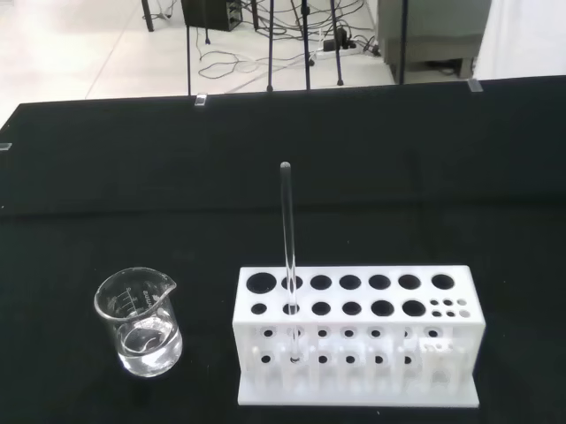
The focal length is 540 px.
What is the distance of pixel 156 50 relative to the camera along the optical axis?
285.6cm

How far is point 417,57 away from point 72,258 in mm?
2000

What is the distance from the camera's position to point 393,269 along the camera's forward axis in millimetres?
536

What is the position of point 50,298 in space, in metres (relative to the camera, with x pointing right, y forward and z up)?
(-0.280, 0.650, -0.102)

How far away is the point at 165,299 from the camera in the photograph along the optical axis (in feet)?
1.76

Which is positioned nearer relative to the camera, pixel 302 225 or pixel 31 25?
pixel 302 225

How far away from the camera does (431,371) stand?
513 millimetres

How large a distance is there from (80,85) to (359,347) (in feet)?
8.09

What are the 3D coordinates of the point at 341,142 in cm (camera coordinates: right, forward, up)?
(9.0, 86.6, 11.3)

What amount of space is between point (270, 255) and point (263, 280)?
142 mm

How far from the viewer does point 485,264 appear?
0.65 meters

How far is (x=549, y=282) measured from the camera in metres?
0.63

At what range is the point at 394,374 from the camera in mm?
516

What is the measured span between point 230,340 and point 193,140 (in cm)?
41.2

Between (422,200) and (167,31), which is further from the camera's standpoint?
(167,31)

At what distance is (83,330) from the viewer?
611mm

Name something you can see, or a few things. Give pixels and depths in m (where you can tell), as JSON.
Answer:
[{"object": "clear glass rod", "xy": [288, 246]}, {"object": "small glass beaker", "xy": [141, 322]}, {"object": "white test tube rack", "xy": [356, 335], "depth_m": 0.502}]

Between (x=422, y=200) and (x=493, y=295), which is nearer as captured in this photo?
(x=493, y=295)
